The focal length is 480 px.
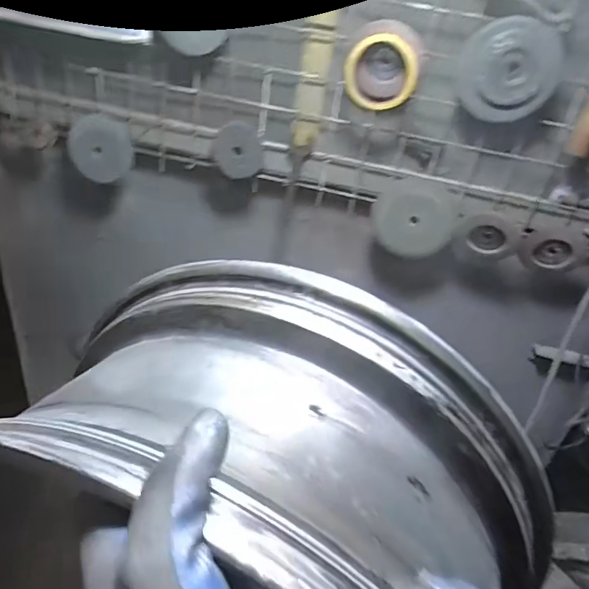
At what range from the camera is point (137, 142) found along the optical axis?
2.521 ft

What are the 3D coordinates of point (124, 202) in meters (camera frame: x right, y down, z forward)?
(-0.284, -0.153, 0.810)

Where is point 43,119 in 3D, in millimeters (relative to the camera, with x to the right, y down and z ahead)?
(-405, -282, 778)

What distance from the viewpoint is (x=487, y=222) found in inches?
27.66

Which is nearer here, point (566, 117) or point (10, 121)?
point (566, 117)

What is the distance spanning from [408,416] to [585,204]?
51.0 centimetres

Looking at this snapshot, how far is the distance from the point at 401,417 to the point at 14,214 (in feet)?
2.71

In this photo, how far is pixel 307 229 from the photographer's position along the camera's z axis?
2.657 feet

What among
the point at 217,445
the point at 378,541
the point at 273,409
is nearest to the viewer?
the point at 217,445

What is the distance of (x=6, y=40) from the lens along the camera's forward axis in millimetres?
724

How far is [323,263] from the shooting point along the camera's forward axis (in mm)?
834

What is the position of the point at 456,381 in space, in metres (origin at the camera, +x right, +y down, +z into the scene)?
(0.124, 0.067, 0.370)

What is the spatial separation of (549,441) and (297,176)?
65.0cm

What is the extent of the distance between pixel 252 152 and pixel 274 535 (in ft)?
1.99

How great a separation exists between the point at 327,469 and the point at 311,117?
0.55 metres

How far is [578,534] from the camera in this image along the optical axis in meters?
0.91

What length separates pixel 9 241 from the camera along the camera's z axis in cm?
90.6

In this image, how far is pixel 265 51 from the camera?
2.212ft

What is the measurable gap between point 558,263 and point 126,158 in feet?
2.25

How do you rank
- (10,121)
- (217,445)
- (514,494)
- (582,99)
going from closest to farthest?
1. (217,445)
2. (514,494)
3. (582,99)
4. (10,121)

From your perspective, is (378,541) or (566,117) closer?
(378,541)

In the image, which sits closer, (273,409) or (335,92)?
(273,409)

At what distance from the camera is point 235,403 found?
312 millimetres
